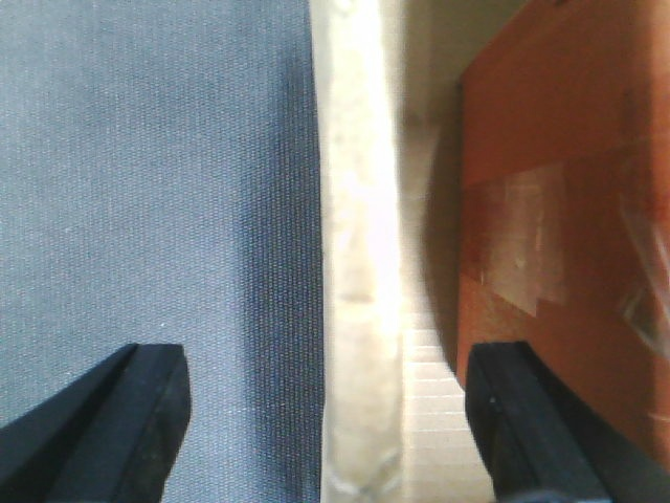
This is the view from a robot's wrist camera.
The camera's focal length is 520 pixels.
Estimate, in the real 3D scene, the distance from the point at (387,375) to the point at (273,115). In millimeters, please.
I'd say 125 millimeters.
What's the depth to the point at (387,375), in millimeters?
219 millimeters, roughly.
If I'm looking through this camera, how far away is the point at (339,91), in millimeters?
It's 211 millimeters away.
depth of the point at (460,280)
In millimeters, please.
230 millimeters, roughly.
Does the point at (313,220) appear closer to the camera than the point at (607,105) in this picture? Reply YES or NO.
NO
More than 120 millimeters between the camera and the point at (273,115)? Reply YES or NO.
YES
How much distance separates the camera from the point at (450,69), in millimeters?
Estimated at 231 millimeters.
